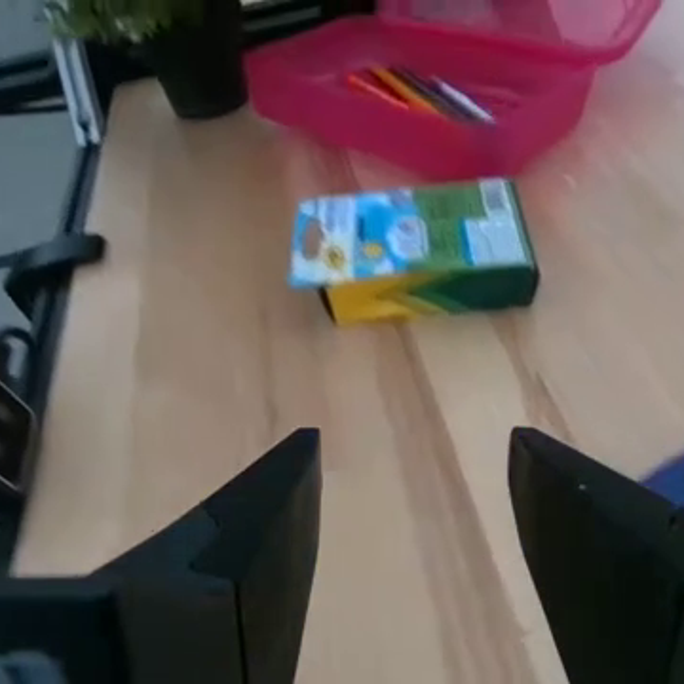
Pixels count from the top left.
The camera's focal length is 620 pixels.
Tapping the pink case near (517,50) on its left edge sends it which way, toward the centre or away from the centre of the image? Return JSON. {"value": "away from the centre"}
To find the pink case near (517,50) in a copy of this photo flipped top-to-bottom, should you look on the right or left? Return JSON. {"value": "right"}
